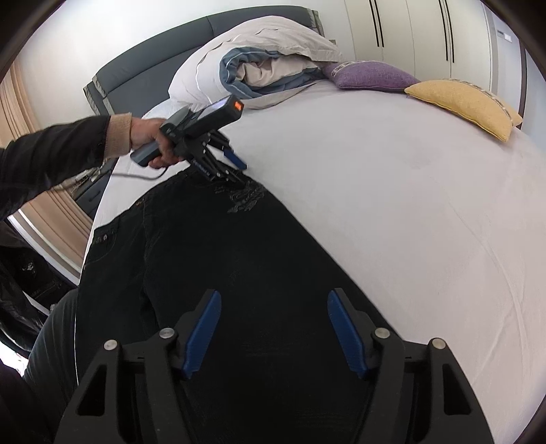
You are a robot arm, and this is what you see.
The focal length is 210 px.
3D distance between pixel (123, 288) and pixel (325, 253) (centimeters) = 29.0
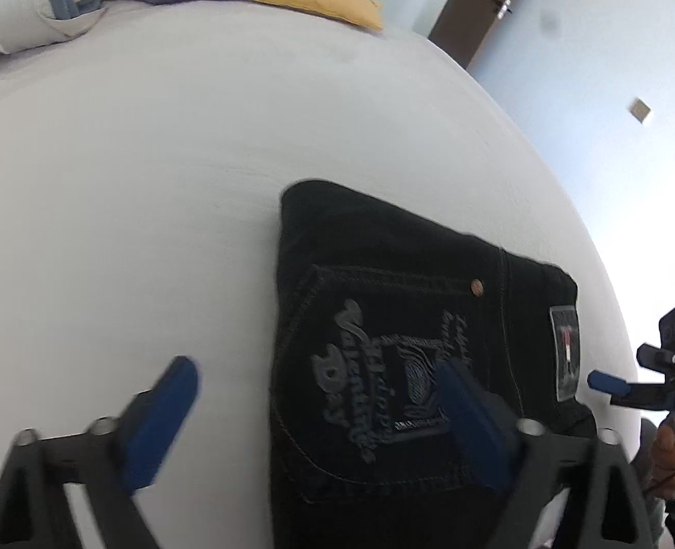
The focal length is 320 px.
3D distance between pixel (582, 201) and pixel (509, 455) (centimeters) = 156.9
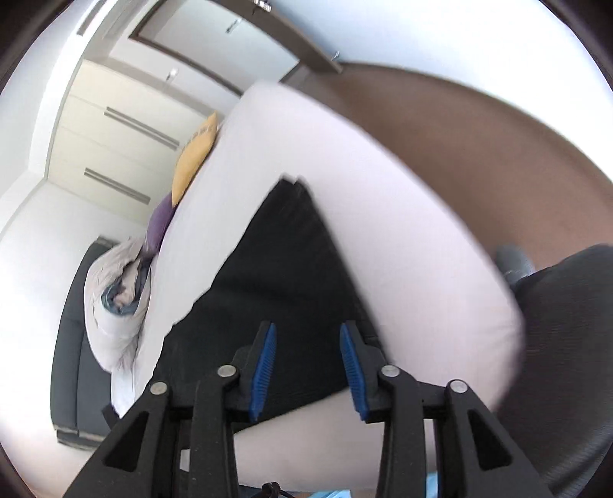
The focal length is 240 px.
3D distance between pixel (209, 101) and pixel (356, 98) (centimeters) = 227.7
